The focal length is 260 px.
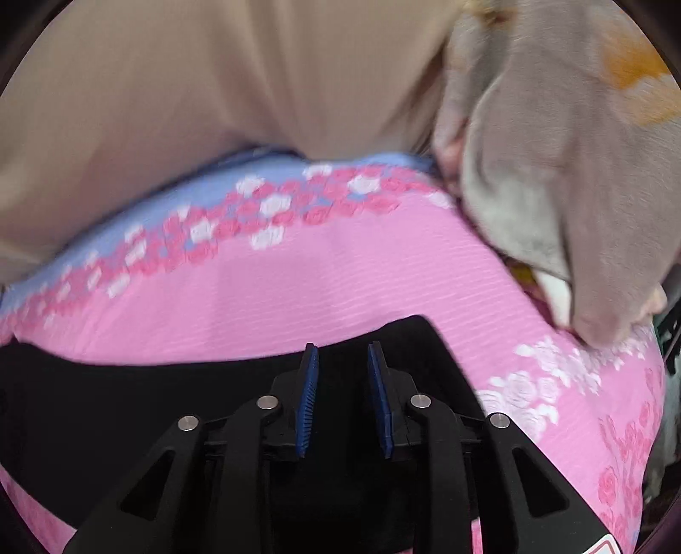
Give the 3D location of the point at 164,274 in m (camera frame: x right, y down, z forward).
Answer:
(-0.186, -0.011, 0.229)

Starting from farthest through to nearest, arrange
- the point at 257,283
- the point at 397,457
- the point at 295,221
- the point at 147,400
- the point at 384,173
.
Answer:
the point at 384,173 > the point at 295,221 > the point at 257,283 > the point at 147,400 > the point at 397,457

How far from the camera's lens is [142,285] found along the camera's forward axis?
0.729 ft

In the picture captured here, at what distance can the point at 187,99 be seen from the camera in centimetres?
21.5

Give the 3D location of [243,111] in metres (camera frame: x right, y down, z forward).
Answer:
(-0.124, -0.217, 0.259)

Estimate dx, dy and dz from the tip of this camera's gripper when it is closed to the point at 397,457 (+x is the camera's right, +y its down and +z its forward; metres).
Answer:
(0.015, 0.015, -0.064)

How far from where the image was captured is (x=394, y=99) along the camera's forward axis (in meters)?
0.277

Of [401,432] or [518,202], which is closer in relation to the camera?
[401,432]

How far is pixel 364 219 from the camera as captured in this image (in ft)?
0.882

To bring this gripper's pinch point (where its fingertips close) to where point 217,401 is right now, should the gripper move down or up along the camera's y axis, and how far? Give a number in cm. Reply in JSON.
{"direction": "down", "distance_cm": 3.5}

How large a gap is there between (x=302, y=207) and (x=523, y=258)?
24.7 cm

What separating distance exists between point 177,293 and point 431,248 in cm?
24.5

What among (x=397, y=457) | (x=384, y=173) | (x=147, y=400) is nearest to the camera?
(x=397, y=457)

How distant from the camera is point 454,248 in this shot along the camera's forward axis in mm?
241

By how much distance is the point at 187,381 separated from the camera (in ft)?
0.487

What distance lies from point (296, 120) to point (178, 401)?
0.320 m

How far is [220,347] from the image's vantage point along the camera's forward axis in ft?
0.577

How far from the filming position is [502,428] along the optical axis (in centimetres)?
6.1

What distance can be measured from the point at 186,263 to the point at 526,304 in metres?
0.333

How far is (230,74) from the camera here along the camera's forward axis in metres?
0.211

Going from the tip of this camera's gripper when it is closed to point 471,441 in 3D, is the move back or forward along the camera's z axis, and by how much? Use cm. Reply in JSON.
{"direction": "back", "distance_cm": 6.5}

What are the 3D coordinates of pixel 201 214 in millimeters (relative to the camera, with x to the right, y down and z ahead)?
(-175, -87, 285)

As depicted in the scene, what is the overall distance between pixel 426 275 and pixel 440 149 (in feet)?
0.529

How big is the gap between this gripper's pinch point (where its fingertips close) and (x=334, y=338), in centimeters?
5.4

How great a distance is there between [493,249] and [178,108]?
1.312 ft

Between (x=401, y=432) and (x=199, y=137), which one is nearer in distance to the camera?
(x=401, y=432)

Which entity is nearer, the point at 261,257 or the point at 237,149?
the point at 261,257
